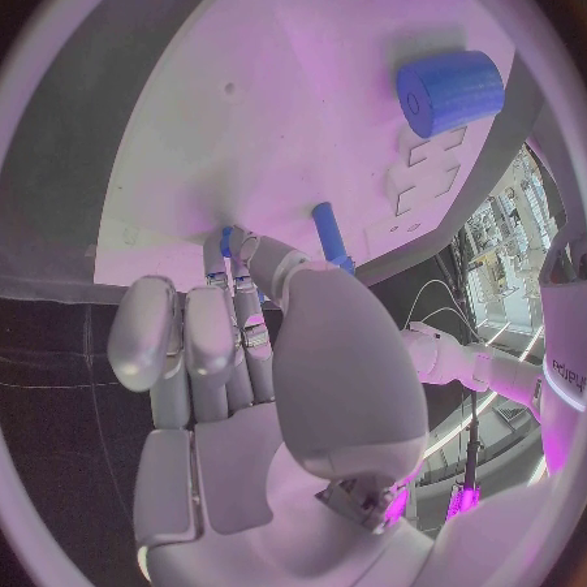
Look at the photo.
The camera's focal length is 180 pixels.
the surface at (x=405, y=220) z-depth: 211 mm
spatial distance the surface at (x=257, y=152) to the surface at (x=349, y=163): 66 mm
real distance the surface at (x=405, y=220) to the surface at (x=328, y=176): 163 mm
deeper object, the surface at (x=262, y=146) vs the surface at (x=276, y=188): The surface at (x=276, y=188)
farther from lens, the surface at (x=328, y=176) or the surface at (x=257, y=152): The surface at (x=328, y=176)
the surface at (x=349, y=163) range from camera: 109 mm
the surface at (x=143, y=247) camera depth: 110 mm
